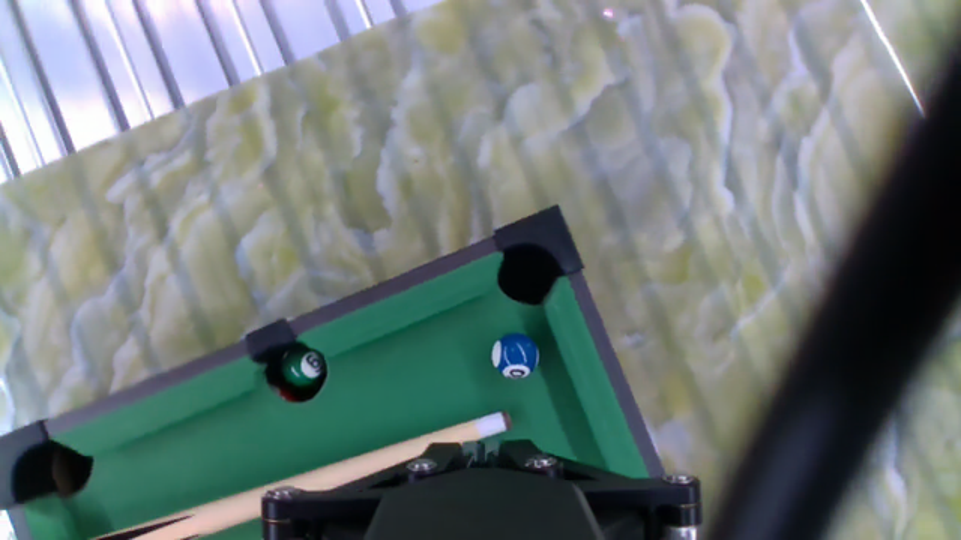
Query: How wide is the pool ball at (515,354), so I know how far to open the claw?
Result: 0.025 m
